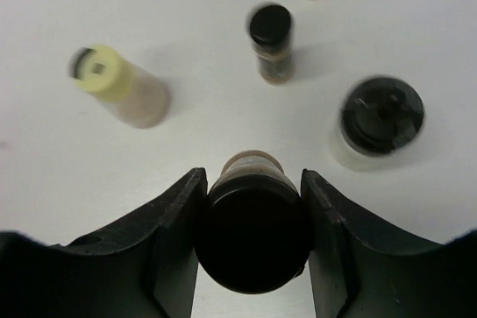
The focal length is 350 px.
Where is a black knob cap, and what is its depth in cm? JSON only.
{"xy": [377, 121], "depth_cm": 26.3}
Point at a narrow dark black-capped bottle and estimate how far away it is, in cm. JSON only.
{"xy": [272, 42], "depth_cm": 30.1}
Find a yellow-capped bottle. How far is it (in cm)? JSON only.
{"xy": [120, 86], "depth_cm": 31.1}
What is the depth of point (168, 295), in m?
0.085
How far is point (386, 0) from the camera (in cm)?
41.0
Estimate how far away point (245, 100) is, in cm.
39.9
